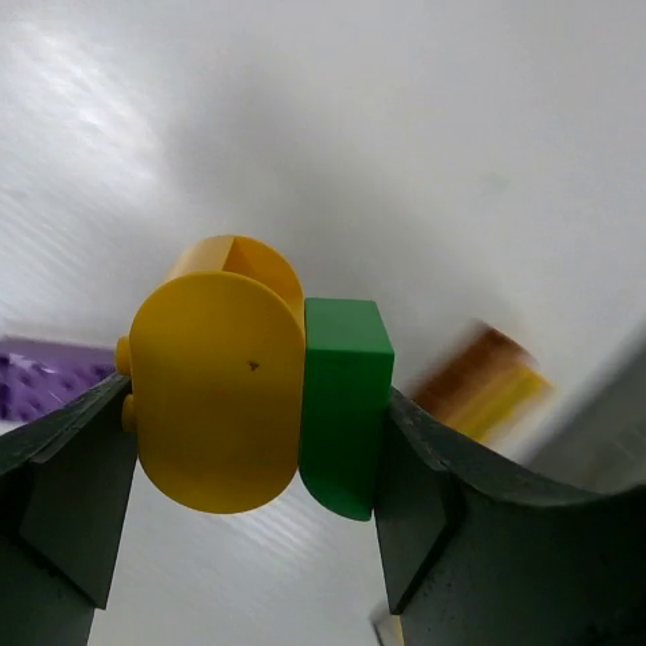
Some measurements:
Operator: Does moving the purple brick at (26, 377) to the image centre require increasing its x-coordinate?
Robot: Yes.
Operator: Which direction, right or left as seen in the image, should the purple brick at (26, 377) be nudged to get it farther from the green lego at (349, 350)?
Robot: Left.
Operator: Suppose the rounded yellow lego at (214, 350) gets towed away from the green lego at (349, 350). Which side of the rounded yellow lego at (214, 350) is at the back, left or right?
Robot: Right.
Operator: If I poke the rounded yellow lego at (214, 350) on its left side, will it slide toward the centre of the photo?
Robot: Yes.
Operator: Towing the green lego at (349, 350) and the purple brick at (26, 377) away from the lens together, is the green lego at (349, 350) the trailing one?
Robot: Yes.
